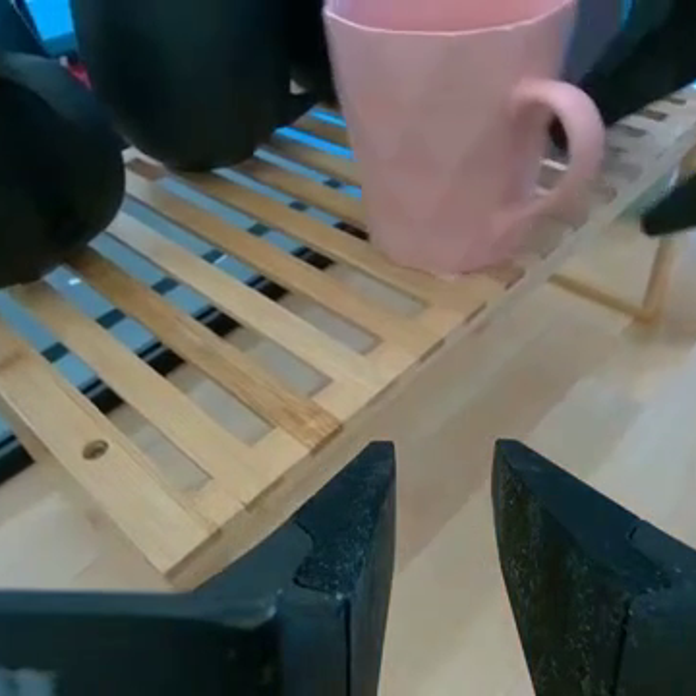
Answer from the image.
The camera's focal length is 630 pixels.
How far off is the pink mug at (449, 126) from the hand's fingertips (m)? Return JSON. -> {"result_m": 0.139}
